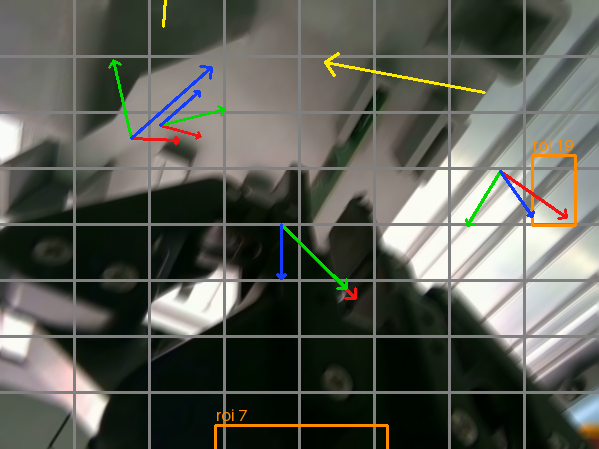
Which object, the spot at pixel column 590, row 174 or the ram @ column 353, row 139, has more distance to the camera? spot at pixel column 590, row 174
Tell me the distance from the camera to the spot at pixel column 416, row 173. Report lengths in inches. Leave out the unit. 7.3
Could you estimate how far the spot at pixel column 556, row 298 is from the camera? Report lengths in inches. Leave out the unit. 10.1
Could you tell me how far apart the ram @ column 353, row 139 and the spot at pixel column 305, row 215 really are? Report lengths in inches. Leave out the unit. 2.9
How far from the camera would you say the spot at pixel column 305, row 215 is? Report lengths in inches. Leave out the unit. 4.7
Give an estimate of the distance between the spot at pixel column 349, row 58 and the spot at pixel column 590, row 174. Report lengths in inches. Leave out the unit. 6.1
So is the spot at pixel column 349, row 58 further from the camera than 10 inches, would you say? no
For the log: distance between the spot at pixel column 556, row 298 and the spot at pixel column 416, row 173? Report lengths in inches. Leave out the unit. 6.3
